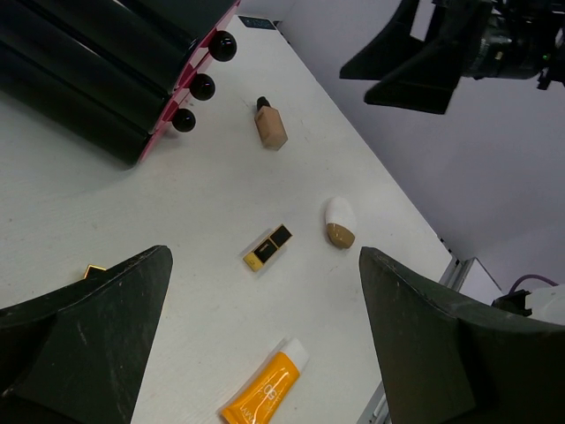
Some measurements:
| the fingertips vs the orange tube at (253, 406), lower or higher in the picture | higher |
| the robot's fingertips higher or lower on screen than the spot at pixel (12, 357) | higher |
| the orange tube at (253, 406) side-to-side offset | 16 millimetres to the left |
